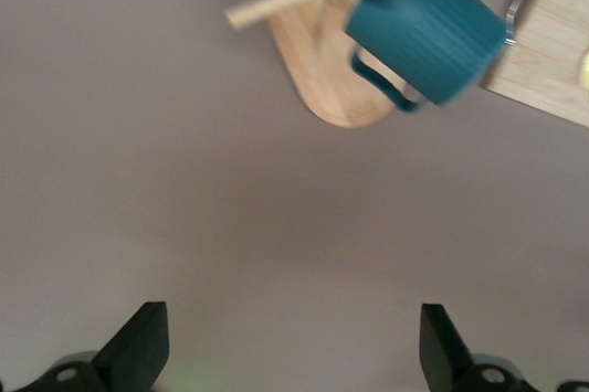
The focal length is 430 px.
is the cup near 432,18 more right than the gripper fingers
yes

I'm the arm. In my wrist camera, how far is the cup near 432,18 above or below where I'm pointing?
up: 14.7 centimetres

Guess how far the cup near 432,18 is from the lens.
approx. 27.4 centimetres

